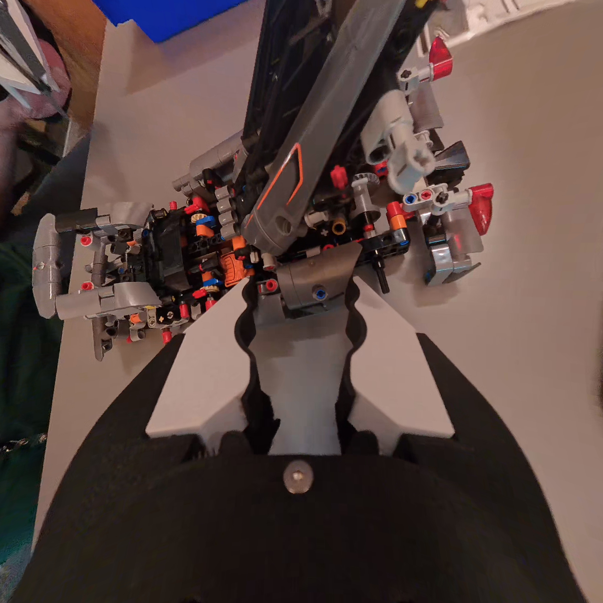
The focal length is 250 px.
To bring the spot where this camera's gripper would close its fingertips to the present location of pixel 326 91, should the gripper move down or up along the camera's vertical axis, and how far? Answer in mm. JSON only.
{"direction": "up", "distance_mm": 41}

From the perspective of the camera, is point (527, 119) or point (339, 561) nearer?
point (339, 561)

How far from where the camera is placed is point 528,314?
13.8 centimetres

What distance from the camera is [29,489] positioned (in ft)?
0.840

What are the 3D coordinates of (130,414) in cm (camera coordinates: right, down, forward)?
(-4.3, 2.9, 6.4)

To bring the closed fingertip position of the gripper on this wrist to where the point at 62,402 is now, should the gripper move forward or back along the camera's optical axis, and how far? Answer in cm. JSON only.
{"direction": "forward", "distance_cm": 8.1}

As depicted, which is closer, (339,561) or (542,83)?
(339,561)

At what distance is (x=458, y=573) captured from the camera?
3.9 cm

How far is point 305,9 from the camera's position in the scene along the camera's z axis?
0.070m

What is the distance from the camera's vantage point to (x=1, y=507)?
0.244 m

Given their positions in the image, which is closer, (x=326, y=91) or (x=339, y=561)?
(x=339, y=561)

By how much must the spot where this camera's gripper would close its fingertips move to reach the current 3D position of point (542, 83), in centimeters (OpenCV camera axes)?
(14.5, -11.7, 0.0)

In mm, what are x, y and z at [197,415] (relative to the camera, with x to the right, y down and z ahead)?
(-26, 29, 64)

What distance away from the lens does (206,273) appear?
166 millimetres

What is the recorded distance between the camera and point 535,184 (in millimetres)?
146

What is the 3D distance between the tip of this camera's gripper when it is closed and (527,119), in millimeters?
166

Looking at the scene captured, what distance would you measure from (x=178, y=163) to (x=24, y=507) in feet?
1.259

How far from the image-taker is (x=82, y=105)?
19.48 inches

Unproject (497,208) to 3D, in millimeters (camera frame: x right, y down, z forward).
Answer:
(116, -56, 151)

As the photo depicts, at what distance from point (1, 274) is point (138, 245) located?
24.3 centimetres

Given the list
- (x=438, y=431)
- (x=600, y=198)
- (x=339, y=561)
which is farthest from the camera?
(x=600, y=198)

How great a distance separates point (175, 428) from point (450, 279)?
14.7cm

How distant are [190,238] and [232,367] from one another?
13.5cm

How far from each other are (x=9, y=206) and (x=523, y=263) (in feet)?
1.952

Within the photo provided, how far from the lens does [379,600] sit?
3.6 centimetres

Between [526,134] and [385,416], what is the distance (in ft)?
0.634

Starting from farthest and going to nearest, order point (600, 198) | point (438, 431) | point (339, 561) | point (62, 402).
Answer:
1. point (62, 402)
2. point (600, 198)
3. point (438, 431)
4. point (339, 561)
